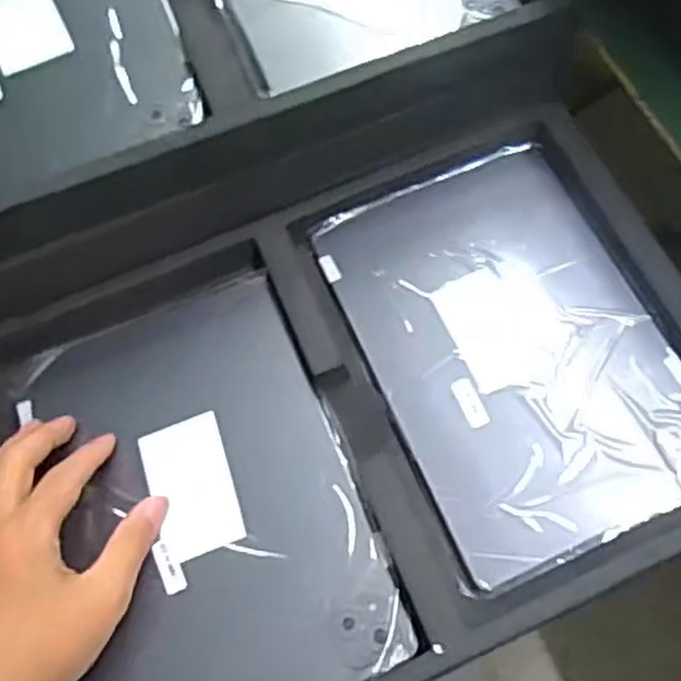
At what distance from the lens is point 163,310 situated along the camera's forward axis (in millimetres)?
509

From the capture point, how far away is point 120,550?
0.43 metres

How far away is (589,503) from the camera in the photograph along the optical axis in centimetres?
41.4

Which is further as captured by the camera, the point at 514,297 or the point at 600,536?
the point at 514,297

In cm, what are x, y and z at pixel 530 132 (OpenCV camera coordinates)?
(13.2, -14.2, 52.6)

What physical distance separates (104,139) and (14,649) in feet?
0.96

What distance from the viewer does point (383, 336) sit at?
0.49m

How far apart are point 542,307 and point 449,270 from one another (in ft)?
0.22

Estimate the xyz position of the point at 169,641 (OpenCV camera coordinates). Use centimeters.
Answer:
(-8.9, 16.1, 42.6)

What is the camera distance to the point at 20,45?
0.55m

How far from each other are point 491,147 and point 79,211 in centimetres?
26.4

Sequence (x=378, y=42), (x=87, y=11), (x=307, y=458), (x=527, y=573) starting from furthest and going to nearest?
(x=87, y=11), (x=378, y=42), (x=307, y=458), (x=527, y=573)

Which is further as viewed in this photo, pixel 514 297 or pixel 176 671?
pixel 514 297

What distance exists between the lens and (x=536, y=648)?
995 millimetres

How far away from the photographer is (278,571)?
43.4cm

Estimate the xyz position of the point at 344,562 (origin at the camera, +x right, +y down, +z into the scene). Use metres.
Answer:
(0.004, 0.123, 0.427)

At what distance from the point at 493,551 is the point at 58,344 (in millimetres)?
296

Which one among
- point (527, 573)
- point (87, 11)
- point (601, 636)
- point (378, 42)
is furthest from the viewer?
point (601, 636)

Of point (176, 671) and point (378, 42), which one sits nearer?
point (176, 671)

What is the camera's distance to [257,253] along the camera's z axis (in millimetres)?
518

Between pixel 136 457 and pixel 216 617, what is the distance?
0.358 ft

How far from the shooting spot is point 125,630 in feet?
1.39

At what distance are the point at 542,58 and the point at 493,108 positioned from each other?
45 millimetres
